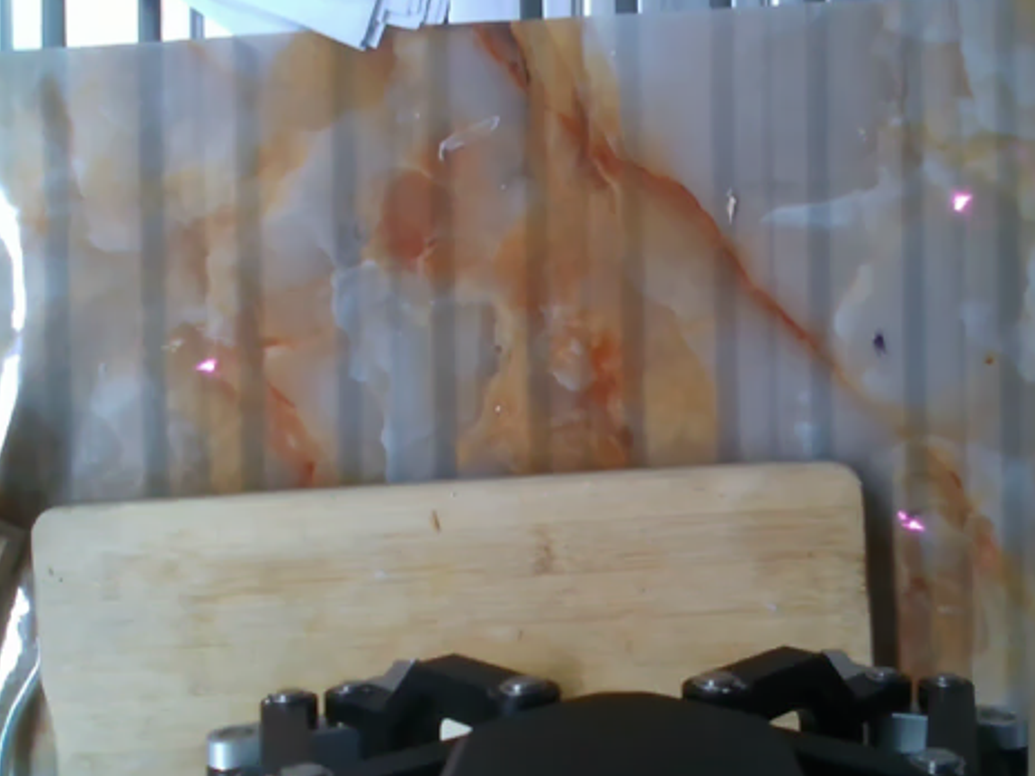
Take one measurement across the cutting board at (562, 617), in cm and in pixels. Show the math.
Real size ≈ 33.2 cm
Endpoints: (41, 653), (867, 596)
Apparent size = √((867 − 41)² + (653 − 596)²) = 828 px
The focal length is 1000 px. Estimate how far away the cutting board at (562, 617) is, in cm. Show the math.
Distance = focal length × real size / apparent size = 1000 × 33.2 / 828 = 40.1 cm
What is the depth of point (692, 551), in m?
0.408
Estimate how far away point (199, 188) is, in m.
0.421
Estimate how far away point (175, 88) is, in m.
0.420
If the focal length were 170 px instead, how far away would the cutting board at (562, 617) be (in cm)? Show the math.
Distance = focal length × real size / apparent size = 170 × 33.2 / 828 = 6.8 cm
